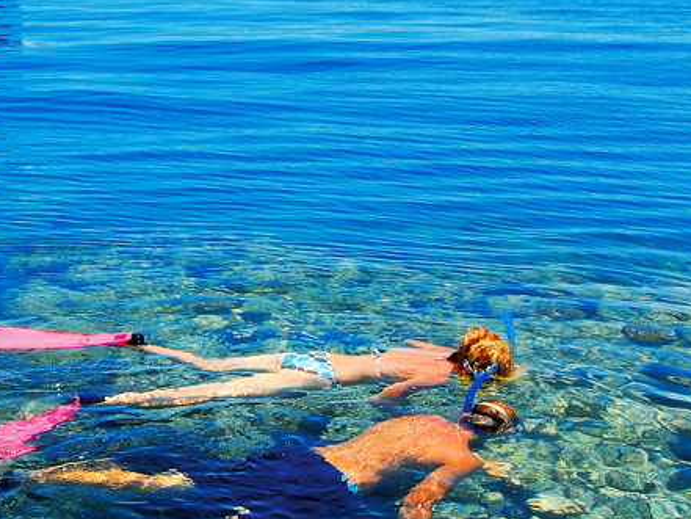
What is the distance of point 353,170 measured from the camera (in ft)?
43.2

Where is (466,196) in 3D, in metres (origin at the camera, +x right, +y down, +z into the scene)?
(1.32, -0.71, 11.98)

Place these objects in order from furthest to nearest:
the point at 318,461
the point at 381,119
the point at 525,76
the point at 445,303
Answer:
the point at 525,76, the point at 381,119, the point at 445,303, the point at 318,461

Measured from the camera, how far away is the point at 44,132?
14604 mm

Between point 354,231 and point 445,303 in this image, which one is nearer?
point 445,303

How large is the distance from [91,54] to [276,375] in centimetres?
1859

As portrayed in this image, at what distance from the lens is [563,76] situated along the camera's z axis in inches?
880

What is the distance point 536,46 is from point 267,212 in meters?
18.3

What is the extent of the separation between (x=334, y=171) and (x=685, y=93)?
9.99 m

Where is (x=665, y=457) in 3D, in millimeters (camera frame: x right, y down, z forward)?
(1783, 1111, 6215)

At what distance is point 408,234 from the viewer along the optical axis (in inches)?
407

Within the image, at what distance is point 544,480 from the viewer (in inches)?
230

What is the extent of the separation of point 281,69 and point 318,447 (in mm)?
17121

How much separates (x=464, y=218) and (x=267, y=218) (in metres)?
2.06

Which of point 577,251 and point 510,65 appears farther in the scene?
point 510,65

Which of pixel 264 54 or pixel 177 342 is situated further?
pixel 264 54

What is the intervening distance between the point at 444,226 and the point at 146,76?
11692 millimetres

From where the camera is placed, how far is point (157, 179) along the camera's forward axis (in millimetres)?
12114

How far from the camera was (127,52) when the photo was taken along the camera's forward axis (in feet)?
79.4

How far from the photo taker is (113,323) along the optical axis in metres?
7.51

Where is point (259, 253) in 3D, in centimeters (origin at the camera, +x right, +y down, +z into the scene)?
(-79, -6, 943)

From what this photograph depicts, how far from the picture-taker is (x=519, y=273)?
9.29 metres

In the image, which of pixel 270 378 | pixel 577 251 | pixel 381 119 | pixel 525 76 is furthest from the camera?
pixel 525 76
